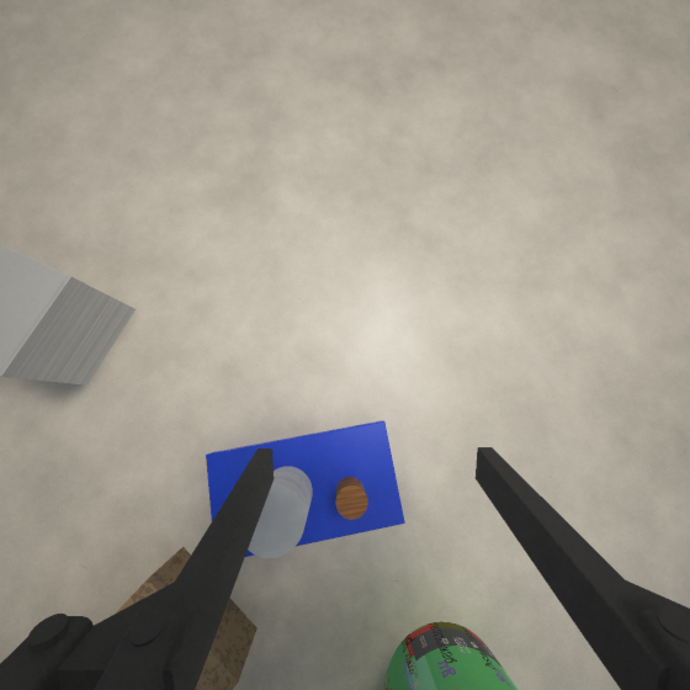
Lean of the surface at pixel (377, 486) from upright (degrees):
90
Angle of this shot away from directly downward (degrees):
12
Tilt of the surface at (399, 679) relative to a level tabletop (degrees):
88
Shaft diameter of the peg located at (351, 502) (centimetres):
1.8
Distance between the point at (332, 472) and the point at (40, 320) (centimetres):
18.2
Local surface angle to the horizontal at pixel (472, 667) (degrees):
88
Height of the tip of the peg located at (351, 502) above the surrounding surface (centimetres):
2.3
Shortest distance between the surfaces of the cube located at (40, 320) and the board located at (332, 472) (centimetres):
9.8
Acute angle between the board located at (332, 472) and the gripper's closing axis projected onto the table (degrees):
10
